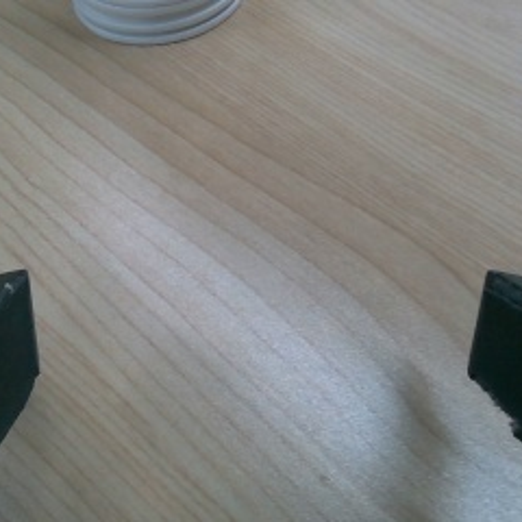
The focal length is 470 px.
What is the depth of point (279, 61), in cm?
17.4
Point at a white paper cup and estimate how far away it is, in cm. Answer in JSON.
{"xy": [138, 22], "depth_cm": 17.6}
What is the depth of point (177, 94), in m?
0.169
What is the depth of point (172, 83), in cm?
17.2
